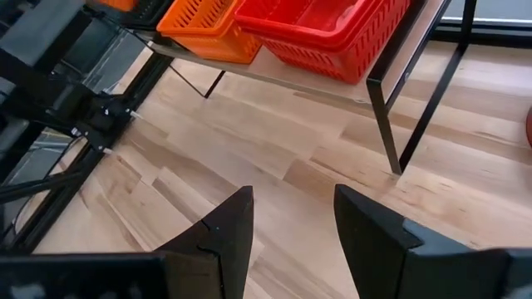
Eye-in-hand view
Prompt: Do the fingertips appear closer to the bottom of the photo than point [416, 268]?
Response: no

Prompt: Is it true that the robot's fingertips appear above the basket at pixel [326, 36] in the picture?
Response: no

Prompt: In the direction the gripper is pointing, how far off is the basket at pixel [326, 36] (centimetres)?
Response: about 9.0 cm

